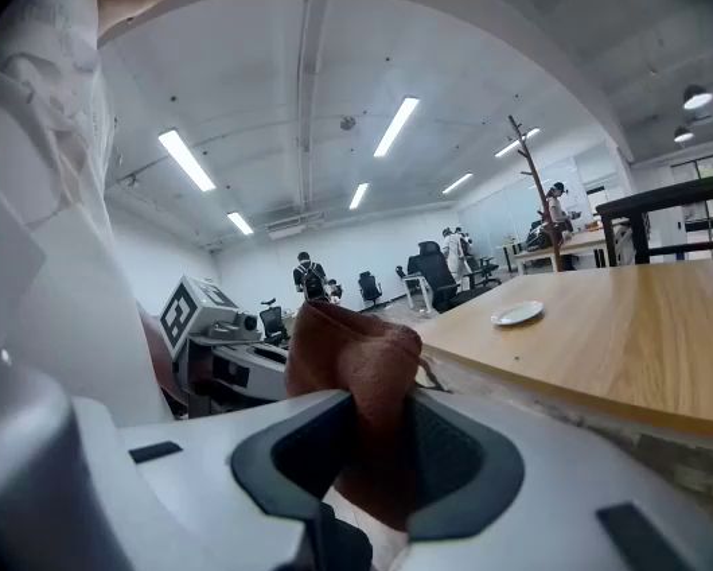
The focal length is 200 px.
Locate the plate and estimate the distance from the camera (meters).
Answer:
(517, 313), 0.479 meters

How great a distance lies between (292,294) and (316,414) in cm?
582.3

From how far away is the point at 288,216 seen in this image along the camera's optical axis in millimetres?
5309

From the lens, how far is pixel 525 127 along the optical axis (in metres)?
2.567

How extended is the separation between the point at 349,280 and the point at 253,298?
9.040 feet

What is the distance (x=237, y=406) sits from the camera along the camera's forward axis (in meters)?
0.167

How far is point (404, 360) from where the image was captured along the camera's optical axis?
0.094 metres

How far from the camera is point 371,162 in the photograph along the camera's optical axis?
4304mm

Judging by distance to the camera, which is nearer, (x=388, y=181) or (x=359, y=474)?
(x=359, y=474)

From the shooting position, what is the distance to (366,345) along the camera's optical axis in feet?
0.337

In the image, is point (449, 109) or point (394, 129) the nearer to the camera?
point (394, 129)

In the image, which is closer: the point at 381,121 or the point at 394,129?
the point at 394,129

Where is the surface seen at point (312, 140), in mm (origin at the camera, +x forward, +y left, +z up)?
(3154, 806, 2535)

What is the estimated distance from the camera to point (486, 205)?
505.5cm

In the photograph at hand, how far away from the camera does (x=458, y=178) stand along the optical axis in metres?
5.499

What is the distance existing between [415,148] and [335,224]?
9.737ft

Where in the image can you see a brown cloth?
(353, 357)

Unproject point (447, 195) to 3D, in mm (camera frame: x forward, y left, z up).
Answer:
(6026, -2948, 2998)

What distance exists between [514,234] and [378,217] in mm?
3917
